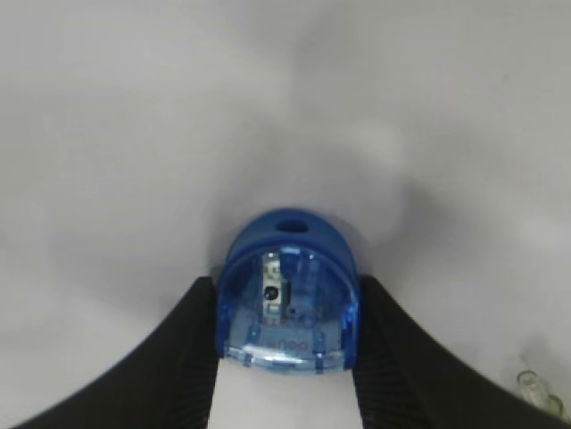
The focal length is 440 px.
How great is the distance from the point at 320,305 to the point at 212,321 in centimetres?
2.5

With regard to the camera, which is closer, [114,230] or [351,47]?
[351,47]

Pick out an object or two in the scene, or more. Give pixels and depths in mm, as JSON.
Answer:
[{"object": "blue sharpener", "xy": [288, 290], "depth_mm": 103}]

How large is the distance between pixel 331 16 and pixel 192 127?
4.2 cm

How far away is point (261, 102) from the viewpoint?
0.10 meters

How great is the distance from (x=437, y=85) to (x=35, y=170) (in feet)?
0.34

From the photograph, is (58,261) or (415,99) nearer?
(415,99)

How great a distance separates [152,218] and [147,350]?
0.04 metres

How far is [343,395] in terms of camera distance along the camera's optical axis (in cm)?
13.2

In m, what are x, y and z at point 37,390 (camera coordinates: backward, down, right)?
(-0.146, 0.064, -0.083)

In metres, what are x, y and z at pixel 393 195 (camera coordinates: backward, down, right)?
(-0.108, -0.001, 0.026)

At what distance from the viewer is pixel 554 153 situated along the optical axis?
0.10 metres

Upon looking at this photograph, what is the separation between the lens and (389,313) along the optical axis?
0.311ft

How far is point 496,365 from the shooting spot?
0.401 ft

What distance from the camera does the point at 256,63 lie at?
0.10 metres

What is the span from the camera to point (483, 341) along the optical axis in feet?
0.39

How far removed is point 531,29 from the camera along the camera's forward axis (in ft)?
0.30
